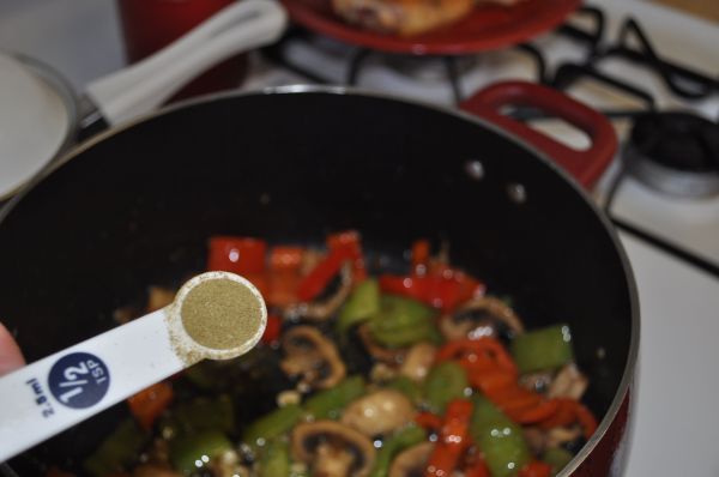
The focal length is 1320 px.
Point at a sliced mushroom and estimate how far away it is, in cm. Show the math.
Pixel: (479, 319)
Opposite edges: (440, 325), (515, 314)
Size in pixels = sqrt((515 - 440)^2 + (325 - 314)^2) = 76 px
Physical size ≈ 3.6 cm
Depth = focal length * physical size / size in pixels = 1320 * 3.6 / 76 = 62.5 cm
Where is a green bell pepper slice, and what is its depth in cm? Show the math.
Pixel: (403, 322)
Opposite edges: (370, 320), (436, 328)
Size in pixels = sqrt((436 - 370)^2 + (328 - 320)^2) = 66 px
Physical size ≈ 3.1 cm
Depth = focal length * physical size / size in pixels = 1320 * 3.1 / 66 = 62.0 cm
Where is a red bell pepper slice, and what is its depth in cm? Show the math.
Pixel: (435, 288)
Opposite edges: (380, 284), (483, 290)
Size in pixels = sqrt((483 - 380)^2 + (290 - 284)^2) = 103 px
Physical size ≈ 5.0 cm
Depth = focal length * physical size / size in pixels = 1320 * 5.0 / 103 = 64.1 cm
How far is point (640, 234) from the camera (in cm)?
62.0
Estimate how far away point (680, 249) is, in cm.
61.5
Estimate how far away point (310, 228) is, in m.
0.666
